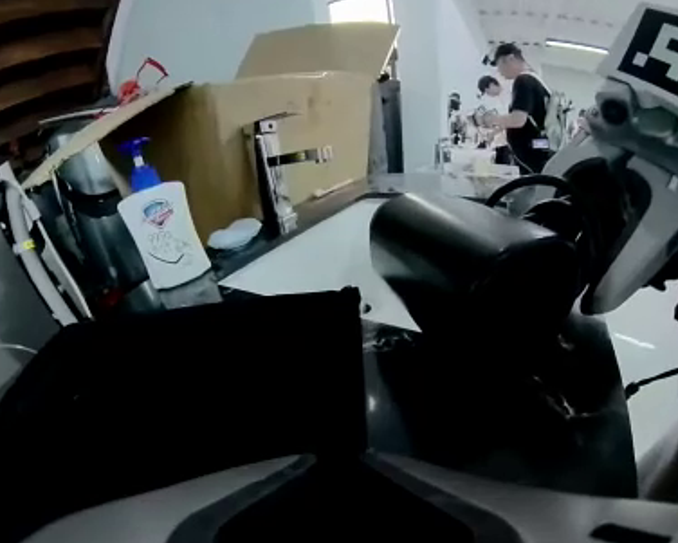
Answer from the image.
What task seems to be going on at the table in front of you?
Unclear, perhaps handling tabletop objects
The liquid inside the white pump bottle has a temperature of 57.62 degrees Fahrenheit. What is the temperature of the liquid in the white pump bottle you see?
57.62 degrees Fahrenheit
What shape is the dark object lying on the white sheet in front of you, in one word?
Cylindrical
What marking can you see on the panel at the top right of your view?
A black-and-white square marker pattern
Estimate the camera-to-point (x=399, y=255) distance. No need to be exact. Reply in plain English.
I'd say 6 inches.
